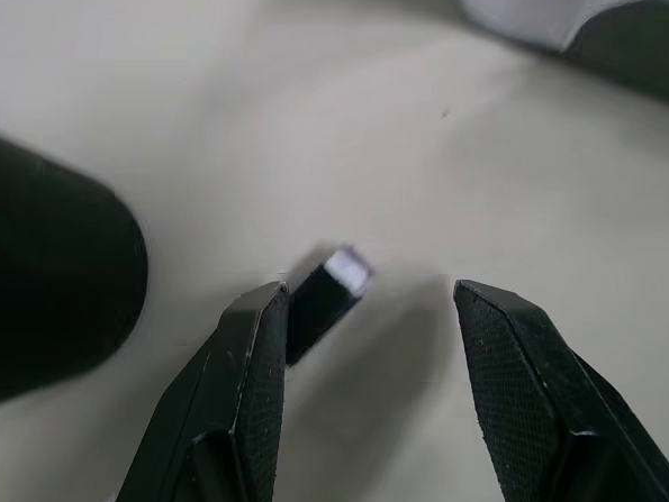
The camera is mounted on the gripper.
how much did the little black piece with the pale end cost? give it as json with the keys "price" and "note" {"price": null, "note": "can't tell the price from a photo"}
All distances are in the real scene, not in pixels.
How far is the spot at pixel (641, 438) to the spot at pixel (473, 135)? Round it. Looks like 8cm.
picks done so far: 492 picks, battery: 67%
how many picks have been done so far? 492 picks
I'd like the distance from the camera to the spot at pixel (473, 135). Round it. 11cm from the camera.
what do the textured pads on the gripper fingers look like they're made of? they look like black rubber or plastic.
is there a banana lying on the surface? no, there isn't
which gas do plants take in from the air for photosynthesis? carbon dioxide
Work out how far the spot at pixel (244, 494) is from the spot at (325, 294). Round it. Somewhere around 5cm.
